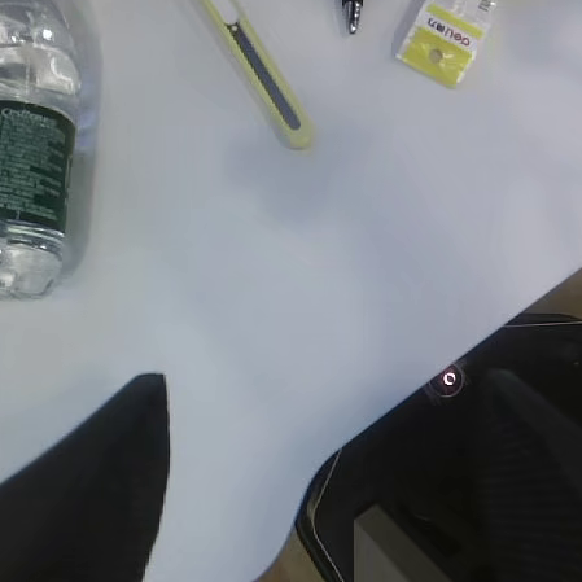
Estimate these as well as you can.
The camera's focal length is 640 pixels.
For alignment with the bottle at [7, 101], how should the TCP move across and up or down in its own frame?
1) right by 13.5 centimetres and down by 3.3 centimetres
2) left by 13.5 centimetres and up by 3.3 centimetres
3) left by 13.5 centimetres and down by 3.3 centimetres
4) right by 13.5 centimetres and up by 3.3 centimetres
2)
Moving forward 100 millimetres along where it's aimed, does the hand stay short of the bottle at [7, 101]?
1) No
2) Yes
2)
